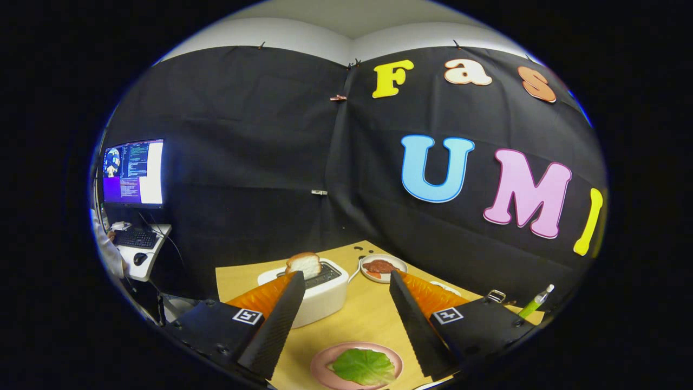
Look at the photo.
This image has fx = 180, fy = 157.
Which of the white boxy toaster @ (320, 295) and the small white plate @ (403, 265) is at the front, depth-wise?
The white boxy toaster.
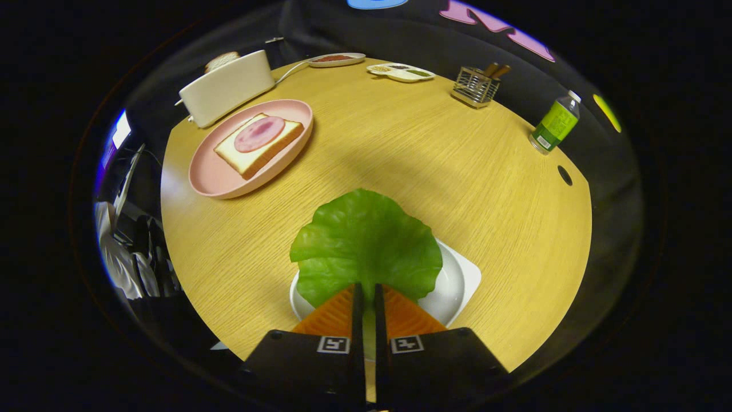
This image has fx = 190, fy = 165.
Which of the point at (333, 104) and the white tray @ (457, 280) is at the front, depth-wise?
The white tray @ (457, 280).
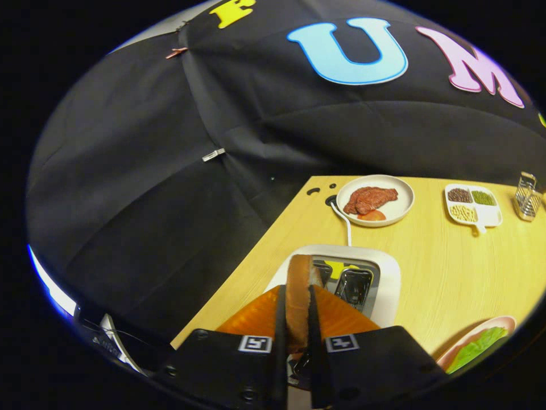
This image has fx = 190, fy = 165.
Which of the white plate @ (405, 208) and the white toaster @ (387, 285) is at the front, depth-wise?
The white toaster.
